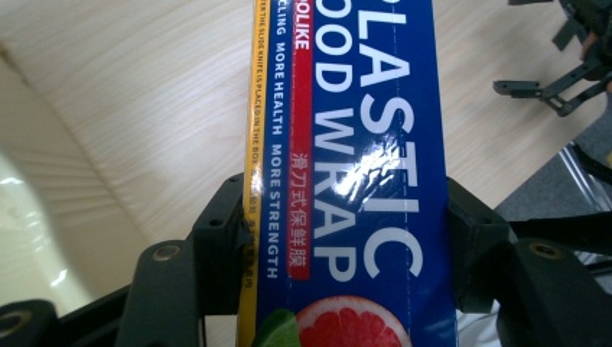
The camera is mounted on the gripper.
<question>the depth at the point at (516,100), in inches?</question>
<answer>15.0 inches</answer>
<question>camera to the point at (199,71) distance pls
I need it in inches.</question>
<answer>11.7 inches</answer>
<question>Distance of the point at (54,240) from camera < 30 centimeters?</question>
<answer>Yes</answer>
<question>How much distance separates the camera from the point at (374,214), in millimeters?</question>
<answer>84 millimeters</answer>
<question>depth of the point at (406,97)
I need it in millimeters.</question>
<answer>93 millimeters</answer>
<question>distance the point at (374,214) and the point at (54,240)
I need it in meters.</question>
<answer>0.150 meters</answer>
